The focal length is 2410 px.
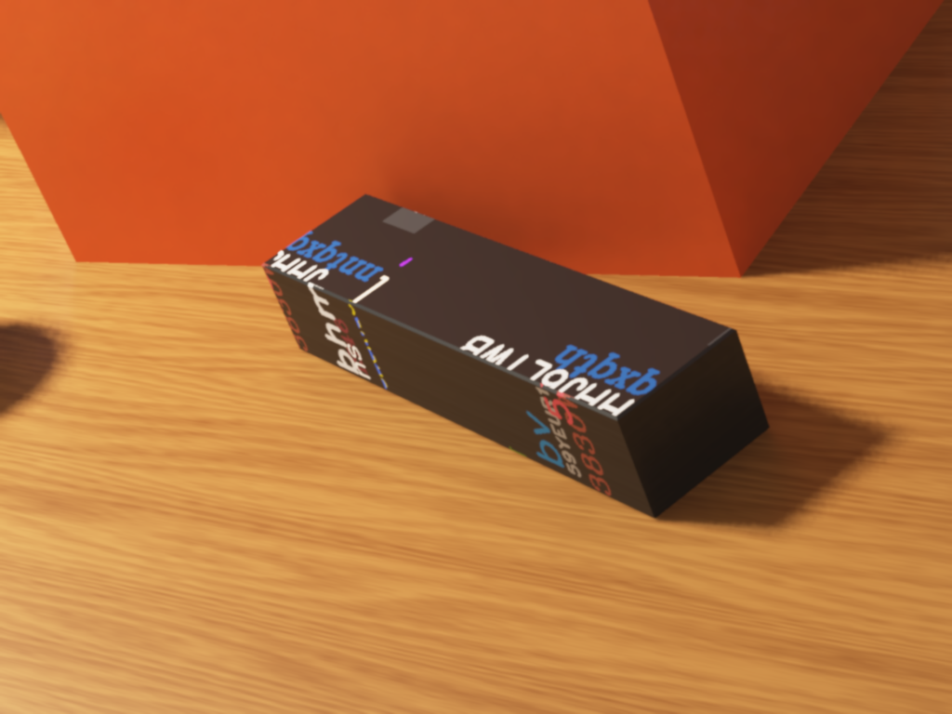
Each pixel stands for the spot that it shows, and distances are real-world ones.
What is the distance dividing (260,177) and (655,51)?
186 mm

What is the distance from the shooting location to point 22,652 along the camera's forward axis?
0.732 meters

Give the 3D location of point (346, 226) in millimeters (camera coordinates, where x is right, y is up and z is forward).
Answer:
(-44, 44, 810)

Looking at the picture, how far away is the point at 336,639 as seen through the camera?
0.683 m

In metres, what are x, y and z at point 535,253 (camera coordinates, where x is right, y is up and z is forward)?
(0.020, 0.035, 0.811)

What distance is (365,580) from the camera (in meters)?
0.702

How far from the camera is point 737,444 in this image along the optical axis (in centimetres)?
68.9

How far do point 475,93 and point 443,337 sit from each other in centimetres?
9.5

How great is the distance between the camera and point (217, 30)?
0.822 meters

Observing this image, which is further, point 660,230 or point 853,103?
point 853,103

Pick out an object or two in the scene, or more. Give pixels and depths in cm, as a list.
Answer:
- box [522, 350]: 70.5 cm

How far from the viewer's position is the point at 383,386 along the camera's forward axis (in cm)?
78.4

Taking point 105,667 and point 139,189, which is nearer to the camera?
point 105,667

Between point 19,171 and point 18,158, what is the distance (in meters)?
0.015

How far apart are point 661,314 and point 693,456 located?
4.4 centimetres

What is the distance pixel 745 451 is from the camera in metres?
0.691

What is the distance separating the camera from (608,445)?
0.674 meters

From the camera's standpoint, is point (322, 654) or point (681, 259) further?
point (681, 259)
